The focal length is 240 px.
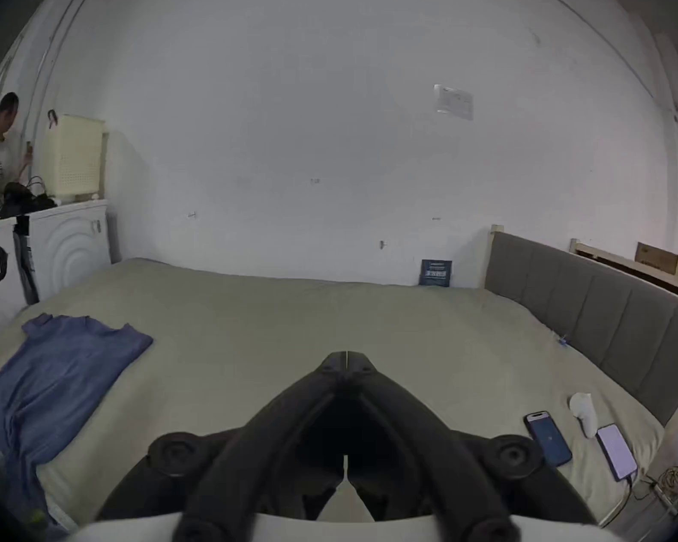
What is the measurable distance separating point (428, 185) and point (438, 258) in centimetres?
38.3

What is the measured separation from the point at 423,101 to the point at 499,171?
0.571m

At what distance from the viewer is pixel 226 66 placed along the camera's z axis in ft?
2.795

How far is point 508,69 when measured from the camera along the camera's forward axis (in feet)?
2.843

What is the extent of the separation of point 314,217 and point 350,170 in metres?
0.277

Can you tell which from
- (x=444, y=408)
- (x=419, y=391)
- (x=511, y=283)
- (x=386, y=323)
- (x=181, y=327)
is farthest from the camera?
(x=511, y=283)

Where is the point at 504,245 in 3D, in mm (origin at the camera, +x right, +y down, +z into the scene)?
(800, -109, 999)

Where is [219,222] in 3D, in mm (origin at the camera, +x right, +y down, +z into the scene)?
(-600, -231, 1107)

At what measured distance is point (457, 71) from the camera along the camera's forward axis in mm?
894

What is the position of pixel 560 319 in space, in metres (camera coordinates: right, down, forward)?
(0.759, 0.190, 0.602)

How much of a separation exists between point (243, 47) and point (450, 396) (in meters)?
1.636

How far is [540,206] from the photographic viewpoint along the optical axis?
1130 millimetres

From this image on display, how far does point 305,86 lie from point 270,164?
16.50 inches

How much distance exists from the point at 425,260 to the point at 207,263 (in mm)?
1141

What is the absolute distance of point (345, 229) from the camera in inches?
44.98

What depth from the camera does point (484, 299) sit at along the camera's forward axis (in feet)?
3.151

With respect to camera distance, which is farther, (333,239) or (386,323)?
(333,239)

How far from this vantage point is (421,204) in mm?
1117

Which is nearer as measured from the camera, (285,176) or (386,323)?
(386,323)

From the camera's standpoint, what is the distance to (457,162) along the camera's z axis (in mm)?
1055

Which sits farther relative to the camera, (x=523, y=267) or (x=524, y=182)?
(x=524, y=182)

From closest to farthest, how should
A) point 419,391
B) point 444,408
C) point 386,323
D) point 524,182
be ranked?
point 444,408
point 419,391
point 386,323
point 524,182

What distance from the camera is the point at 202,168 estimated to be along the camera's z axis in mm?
1020
